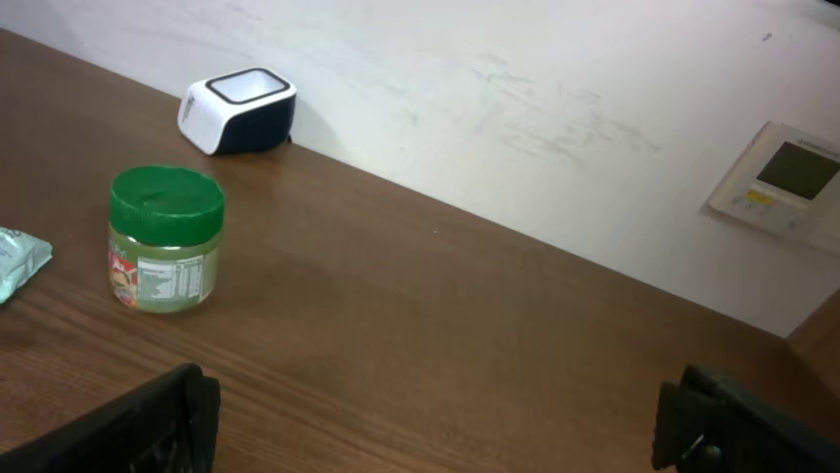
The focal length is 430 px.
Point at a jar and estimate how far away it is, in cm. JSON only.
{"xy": [167, 199], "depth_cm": 26.7}
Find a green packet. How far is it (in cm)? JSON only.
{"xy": [24, 250], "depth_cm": 26.7}
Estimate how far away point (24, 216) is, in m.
0.33
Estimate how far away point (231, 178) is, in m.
0.48
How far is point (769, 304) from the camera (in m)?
0.64
